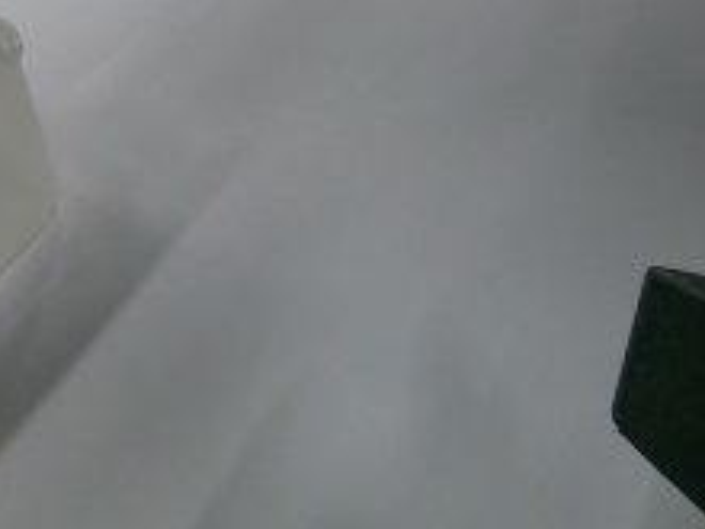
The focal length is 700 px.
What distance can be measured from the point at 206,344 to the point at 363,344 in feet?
0.125

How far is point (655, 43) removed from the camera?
23.5cm

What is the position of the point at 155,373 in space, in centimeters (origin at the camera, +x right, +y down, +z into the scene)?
(-4.8, 2.6, 16.2)

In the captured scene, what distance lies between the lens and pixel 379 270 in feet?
0.594

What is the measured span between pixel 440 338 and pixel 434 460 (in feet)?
0.101

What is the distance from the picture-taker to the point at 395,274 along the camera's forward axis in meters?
0.180

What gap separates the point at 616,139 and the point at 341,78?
83 mm

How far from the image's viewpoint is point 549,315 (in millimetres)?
171

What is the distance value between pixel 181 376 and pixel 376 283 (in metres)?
0.054

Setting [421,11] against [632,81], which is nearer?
[632,81]

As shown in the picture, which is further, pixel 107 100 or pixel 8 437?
pixel 107 100

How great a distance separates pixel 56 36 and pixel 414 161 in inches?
5.89

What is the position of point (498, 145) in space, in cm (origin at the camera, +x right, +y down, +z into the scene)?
(4.0, -3.3, 20.9)

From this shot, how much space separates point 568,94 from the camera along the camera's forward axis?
8.72 inches

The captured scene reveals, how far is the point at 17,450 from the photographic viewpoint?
0.149 m

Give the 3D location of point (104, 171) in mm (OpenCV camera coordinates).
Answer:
(-76, -29, 207)

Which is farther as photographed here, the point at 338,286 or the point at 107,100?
the point at 107,100

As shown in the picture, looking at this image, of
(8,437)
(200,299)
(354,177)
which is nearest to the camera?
(8,437)

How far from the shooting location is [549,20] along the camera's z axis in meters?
0.245

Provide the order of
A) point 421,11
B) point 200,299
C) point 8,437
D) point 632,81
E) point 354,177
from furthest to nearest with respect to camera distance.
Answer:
point 421,11 > point 632,81 > point 354,177 > point 200,299 > point 8,437

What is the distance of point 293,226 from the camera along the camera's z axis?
0.191m

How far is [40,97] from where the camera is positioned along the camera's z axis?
0.231 metres

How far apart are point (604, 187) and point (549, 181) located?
0.044ft
